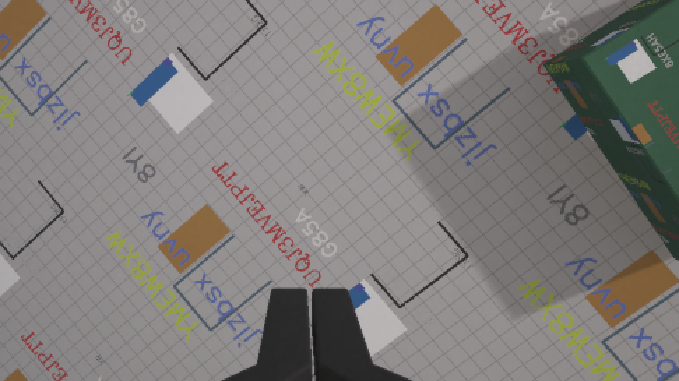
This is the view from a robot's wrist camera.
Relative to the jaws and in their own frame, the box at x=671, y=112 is 146 mm right, 26 mm up and 93 mm forward.
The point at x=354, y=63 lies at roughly 282 mm from the camera.
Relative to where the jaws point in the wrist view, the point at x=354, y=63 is 35 mm up.
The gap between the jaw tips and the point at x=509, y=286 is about 190 mm.
